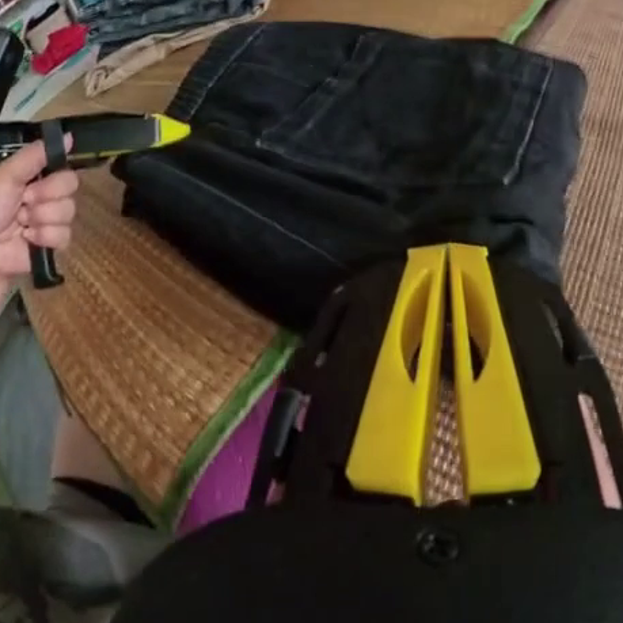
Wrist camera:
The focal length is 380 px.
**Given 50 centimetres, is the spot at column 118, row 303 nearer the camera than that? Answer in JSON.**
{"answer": true}

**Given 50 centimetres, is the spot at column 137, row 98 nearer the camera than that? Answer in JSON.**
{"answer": false}

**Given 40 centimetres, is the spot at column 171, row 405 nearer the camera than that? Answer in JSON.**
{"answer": true}

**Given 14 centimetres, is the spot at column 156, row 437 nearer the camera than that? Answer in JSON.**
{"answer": false}

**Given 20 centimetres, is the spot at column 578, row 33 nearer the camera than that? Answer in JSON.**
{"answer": false}

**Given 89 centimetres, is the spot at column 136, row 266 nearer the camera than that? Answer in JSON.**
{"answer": true}

